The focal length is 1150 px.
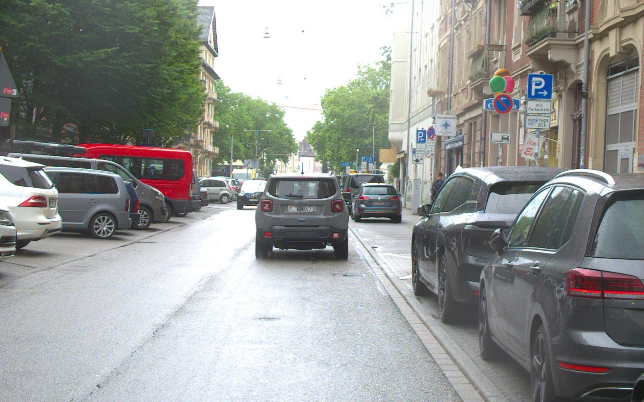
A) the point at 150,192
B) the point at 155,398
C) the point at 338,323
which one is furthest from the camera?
the point at 150,192

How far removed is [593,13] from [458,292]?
1339 cm

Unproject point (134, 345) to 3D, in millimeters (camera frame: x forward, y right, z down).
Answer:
(10456, -1685, 1348)

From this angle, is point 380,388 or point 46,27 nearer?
point 380,388

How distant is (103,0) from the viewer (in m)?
39.6

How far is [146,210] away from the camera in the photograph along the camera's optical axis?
3023 centimetres

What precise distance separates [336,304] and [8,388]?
626cm

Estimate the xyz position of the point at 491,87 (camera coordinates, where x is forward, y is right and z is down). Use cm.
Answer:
(3549, 530, -336)

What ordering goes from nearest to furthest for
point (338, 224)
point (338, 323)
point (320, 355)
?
point (320, 355)
point (338, 323)
point (338, 224)

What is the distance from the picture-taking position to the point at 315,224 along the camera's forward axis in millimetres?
21145

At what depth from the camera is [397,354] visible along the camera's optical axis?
32.8 ft

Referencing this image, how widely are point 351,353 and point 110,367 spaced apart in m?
2.25

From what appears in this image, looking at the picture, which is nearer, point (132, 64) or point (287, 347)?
point (287, 347)

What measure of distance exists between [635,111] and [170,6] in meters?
25.4

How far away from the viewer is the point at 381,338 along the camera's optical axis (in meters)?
11.0

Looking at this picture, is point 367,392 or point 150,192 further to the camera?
point 150,192

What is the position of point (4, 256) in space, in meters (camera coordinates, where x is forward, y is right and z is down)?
(16.22, -4.44, 0.83)

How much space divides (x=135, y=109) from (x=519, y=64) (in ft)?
65.5

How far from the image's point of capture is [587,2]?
24.1 meters

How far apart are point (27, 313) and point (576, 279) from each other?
7.70 metres

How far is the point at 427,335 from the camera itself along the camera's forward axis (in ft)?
37.8

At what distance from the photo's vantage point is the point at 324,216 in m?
21.1

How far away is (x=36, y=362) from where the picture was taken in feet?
31.1
